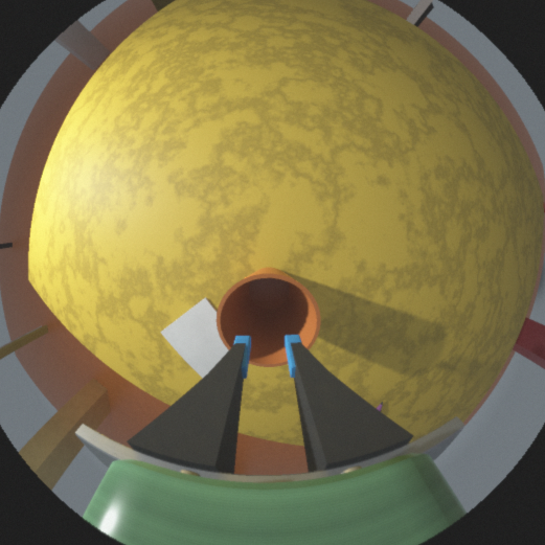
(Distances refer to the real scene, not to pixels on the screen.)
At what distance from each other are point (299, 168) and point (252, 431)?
444 mm

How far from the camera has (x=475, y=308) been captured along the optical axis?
0.25m

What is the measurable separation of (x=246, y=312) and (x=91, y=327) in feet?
1.08

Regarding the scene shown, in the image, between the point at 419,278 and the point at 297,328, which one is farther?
the point at 419,278

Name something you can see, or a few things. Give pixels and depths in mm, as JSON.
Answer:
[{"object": "tile", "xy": [197, 337], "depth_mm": 245}, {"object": "cup", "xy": [268, 315], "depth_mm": 221}]

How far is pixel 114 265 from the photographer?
22.9 cm

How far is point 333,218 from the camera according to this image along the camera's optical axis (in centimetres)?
22.1

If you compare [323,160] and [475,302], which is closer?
[323,160]

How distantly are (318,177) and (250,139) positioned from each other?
9.7 centimetres

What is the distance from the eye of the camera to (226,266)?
231 millimetres

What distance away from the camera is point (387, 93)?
0.18m

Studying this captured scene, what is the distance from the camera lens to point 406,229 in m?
0.22

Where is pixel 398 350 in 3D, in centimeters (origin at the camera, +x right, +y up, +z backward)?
(20.6, -13.1, -25.9)

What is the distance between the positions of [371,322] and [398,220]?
0.483ft

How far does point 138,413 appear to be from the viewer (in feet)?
3.71

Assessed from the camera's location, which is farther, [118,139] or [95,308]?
[95,308]

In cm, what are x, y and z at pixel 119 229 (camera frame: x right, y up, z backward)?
(-22.2, 6.1, -21.9)

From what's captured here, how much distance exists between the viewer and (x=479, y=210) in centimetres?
21.5
